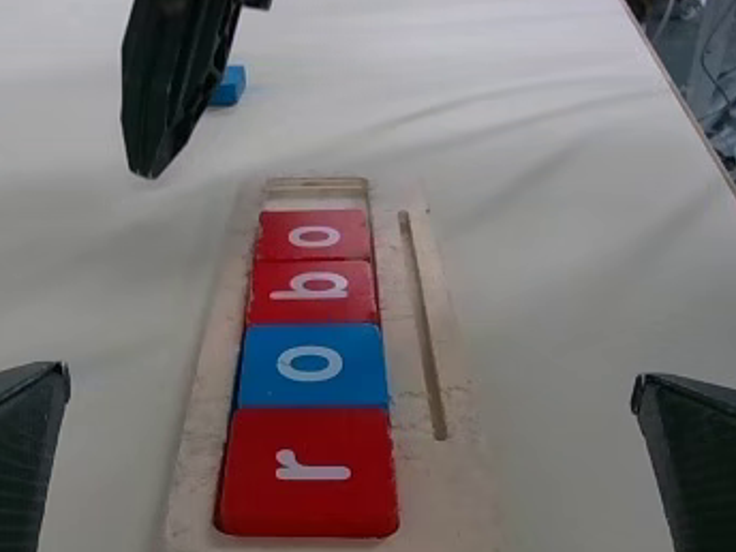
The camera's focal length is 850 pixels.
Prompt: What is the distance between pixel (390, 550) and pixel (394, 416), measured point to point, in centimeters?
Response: roughly 4.0 cm

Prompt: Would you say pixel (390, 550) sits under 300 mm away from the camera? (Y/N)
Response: Y

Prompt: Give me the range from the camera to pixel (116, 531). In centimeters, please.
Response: roughly 16.1 cm

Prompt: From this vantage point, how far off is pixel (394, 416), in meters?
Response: roughly 0.189 m

